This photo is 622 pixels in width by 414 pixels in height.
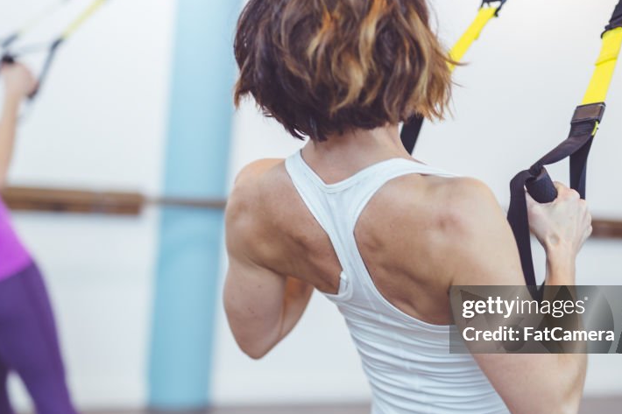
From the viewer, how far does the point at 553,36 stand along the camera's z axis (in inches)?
135

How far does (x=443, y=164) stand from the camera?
11.1ft

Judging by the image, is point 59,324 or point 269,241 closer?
point 269,241

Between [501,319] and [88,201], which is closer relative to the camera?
[501,319]

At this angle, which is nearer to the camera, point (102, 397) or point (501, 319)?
point (501, 319)

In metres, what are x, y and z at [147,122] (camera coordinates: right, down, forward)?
(-0.65, -0.34, 3.10)

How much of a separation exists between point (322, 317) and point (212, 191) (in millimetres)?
762

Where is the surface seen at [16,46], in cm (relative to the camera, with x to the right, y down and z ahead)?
(-110, -60, 296)

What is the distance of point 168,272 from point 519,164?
5.35 feet

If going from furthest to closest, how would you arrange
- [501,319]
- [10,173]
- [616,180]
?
1. [616,180]
2. [10,173]
3. [501,319]

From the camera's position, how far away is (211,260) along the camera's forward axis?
3.08 metres

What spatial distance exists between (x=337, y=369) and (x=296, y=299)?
247cm

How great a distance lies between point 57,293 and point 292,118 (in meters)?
2.51

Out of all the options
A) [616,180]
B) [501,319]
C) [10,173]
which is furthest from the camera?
[616,180]

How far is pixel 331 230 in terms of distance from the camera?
2.67ft

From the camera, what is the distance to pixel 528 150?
348 centimetres

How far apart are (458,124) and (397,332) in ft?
8.65

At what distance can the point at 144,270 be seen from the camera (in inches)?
124

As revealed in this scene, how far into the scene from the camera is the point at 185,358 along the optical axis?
10.2 ft

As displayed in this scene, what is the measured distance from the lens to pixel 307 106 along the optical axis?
0.78m

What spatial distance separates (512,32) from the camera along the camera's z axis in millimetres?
3387

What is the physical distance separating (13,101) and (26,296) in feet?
1.55

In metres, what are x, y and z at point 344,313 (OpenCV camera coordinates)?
(0.04, 0.13, 0.94)
